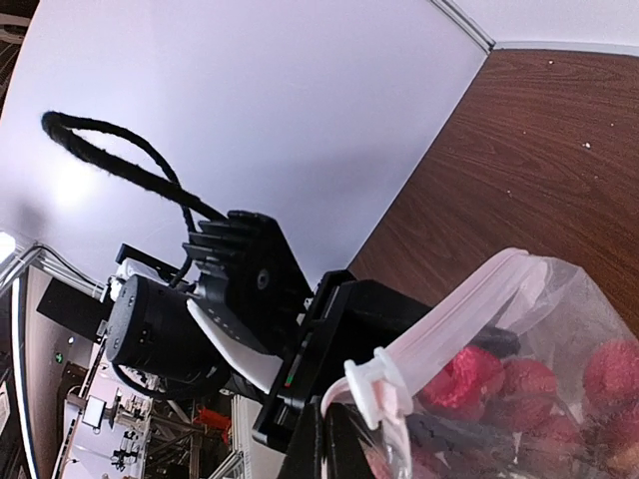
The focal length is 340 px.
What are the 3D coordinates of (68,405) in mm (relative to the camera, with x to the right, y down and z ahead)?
(-2668, 1754, 2519)

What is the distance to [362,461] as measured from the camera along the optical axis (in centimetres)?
6.2

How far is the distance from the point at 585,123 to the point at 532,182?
121 mm

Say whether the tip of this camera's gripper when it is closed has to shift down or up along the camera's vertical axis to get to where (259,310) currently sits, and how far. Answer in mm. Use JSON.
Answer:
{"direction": "up", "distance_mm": 28}

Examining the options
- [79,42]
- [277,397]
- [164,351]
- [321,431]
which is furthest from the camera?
[79,42]

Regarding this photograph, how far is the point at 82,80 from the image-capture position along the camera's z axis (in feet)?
1.73

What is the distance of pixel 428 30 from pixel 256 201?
1.798ft

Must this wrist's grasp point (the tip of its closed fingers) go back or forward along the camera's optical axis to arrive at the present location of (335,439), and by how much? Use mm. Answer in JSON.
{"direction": "back", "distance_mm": 21}

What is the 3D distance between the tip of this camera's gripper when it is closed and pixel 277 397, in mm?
55

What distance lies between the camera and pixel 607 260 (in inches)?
11.06

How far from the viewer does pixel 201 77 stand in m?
0.59

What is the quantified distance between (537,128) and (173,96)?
0.67m

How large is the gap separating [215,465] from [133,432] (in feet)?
3.05

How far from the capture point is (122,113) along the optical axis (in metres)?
0.58

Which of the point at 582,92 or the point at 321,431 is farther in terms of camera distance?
the point at 582,92

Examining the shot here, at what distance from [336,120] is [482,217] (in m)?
0.37

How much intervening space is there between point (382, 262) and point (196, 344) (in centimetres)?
52.7

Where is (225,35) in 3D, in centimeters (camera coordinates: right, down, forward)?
(-19.4, -39.5, 56.3)

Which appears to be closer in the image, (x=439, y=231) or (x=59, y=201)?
(x=439, y=231)

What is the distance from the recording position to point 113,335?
16.8 centimetres

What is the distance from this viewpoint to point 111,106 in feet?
1.87

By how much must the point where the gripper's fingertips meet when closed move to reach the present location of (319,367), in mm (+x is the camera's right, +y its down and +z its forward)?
(-4, 1, 45)

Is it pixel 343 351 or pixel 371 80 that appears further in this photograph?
pixel 371 80

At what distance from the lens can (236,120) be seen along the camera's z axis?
64.5cm

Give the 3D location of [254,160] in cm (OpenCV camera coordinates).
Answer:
(-14.7, -16.2, 68.9)

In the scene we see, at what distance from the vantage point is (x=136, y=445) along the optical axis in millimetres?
2652

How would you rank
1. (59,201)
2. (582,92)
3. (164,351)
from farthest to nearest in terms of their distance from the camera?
1. (59,201)
2. (582,92)
3. (164,351)
